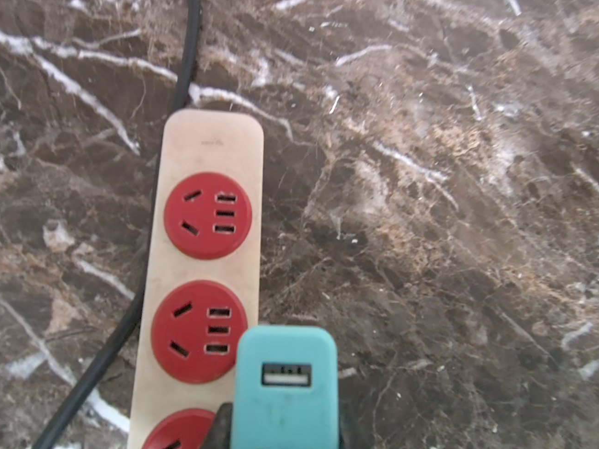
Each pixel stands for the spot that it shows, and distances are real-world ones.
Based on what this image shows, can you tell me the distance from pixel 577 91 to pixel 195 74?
0.256 metres

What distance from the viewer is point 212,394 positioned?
0.370ft

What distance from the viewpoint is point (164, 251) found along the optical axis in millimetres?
125

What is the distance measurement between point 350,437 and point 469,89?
0.703 feet

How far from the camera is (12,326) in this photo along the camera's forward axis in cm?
13.1

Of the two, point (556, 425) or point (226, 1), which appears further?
point (226, 1)

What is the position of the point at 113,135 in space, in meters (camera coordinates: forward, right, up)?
(0.164, -0.101, 0.045)

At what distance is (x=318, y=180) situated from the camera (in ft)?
0.579

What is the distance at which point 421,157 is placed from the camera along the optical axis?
0.192 metres

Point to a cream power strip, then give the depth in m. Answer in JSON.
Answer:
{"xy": [212, 149], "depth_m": 0.140}

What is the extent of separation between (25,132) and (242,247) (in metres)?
0.135

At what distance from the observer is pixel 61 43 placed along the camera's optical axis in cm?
17.5

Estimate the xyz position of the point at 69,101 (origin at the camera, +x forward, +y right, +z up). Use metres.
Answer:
(0.166, -0.127, 0.062)

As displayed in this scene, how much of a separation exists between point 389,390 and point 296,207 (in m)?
0.098

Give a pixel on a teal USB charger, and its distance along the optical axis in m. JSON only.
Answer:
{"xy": [285, 350], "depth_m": 0.076}

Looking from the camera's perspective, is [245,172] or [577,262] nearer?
[245,172]

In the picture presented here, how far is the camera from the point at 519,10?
0.242 m

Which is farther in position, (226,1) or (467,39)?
(467,39)

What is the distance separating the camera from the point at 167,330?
0.376 feet
